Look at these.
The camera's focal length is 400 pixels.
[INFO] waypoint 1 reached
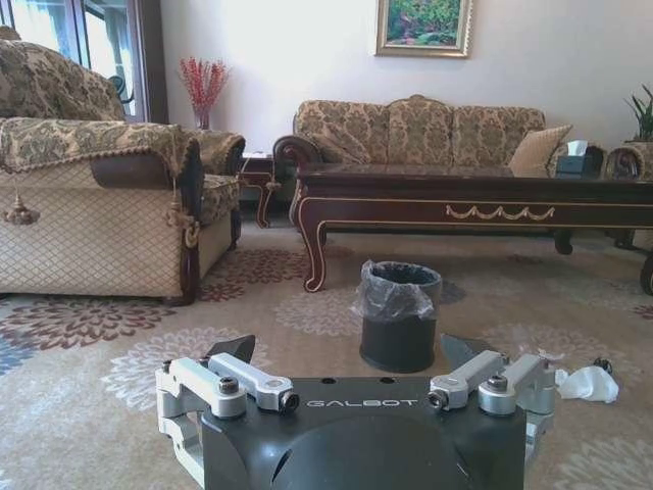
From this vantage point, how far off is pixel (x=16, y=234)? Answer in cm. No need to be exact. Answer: 141 centimetres
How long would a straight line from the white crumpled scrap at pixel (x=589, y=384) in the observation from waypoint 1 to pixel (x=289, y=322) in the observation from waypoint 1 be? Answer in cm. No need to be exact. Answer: 90 centimetres
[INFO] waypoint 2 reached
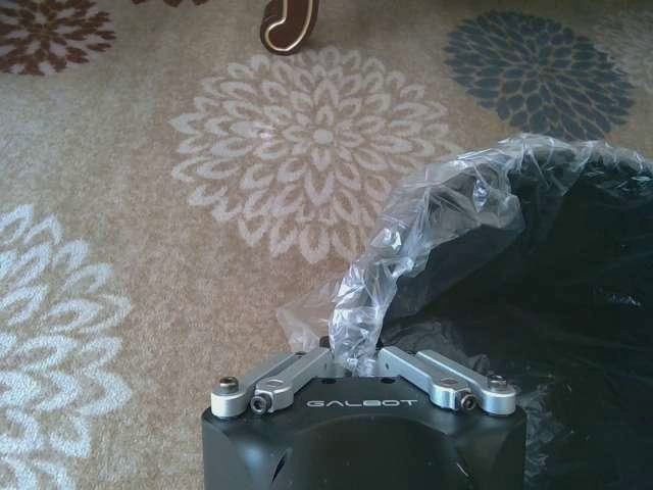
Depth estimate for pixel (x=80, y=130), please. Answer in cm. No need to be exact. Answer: 58 centimetres
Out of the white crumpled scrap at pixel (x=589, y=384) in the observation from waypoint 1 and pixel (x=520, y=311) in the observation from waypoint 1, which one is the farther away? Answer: Pixel (x=520, y=311) in the observation from waypoint 1
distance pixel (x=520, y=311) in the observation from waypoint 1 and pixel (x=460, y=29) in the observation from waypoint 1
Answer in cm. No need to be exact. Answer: 275 centimetres
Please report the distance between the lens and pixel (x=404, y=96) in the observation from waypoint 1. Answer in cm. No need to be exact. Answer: 348 centimetres
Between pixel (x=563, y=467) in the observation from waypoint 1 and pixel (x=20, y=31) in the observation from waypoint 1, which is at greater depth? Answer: Pixel (x=20, y=31) in the observation from waypoint 1
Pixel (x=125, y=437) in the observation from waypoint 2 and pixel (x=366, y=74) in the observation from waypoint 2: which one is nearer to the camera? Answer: Pixel (x=125, y=437) in the observation from waypoint 2
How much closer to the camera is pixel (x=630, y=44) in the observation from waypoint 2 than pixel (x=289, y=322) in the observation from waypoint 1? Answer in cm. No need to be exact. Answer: 57 centimetres
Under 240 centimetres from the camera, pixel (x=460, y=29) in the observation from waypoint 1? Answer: No
